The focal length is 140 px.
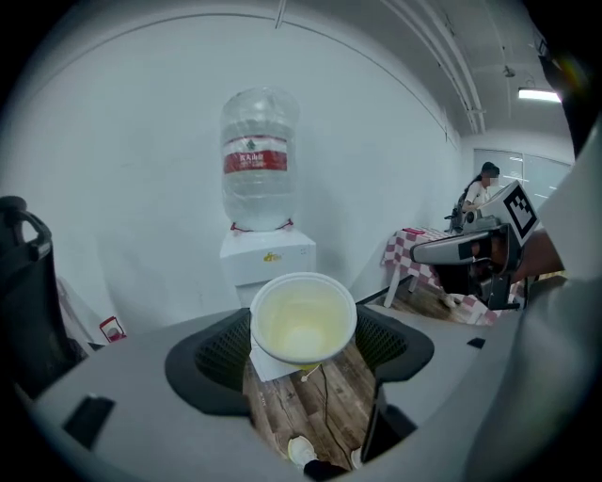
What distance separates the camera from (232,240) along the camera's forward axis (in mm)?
411

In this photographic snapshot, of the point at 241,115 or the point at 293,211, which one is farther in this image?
the point at 293,211

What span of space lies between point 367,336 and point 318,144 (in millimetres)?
757

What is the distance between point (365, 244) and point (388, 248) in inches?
10.83

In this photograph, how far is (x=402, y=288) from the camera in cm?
140.1

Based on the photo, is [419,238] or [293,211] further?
[419,238]

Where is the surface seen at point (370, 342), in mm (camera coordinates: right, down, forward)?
(38, 57, 65)

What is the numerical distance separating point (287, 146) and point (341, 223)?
0.555 m

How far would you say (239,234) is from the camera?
0.431 metres

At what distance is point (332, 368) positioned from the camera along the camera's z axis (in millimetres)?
675

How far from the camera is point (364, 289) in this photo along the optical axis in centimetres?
116.5

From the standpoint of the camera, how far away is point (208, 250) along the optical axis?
54.9 cm

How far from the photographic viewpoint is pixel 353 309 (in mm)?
73

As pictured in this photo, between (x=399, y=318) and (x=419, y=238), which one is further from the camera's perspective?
(x=419, y=238)

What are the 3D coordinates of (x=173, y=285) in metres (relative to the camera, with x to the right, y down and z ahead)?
(-0.598, 0.211, 0.513)

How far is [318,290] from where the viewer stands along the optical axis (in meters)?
0.094

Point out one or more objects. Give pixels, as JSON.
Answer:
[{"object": "white water dispenser", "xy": [266, 254]}, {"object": "pale yellow paper cup", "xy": [302, 319]}]

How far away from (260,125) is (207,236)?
0.461 meters
